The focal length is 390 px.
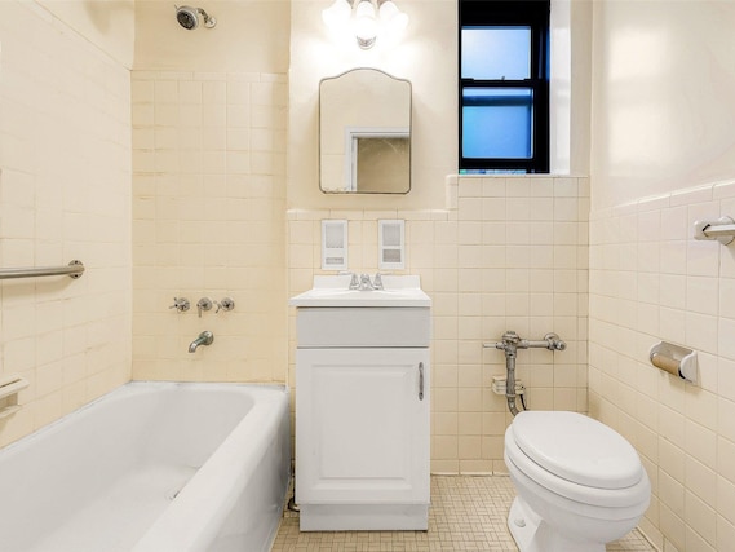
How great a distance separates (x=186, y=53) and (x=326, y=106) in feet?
2.29

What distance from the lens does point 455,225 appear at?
1719mm

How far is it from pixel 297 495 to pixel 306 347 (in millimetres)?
506

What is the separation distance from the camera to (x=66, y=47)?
1439 millimetres

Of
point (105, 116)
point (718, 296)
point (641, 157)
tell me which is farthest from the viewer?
point (105, 116)

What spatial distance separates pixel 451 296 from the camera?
1.72 meters

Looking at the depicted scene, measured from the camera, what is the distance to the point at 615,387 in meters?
1.50

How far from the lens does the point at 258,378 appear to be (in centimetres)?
184

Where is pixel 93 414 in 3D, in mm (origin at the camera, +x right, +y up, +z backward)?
(-1003, -508, -1466)

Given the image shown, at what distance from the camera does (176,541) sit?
0.76 meters

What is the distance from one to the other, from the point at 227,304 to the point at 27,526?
0.94 meters

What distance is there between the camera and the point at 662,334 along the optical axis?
1239mm

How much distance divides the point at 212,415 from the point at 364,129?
1396mm

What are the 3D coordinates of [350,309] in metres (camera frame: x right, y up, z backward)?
(-0.06, -0.11, -1.33)

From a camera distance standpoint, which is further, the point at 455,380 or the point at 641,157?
the point at 455,380

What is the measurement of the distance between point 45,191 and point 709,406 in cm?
216

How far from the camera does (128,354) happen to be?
1.81m

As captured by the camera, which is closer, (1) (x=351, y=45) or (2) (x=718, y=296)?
(2) (x=718, y=296)

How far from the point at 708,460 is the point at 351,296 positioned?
114 centimetres

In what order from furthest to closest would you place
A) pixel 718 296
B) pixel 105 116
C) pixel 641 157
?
pixel 105 116 > pixel 641 157 > pixel 718 296

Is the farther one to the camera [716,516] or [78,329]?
[78,329]

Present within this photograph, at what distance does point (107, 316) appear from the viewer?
1662 mm

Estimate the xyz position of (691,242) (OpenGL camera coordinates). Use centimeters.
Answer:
(96, 10, -111)
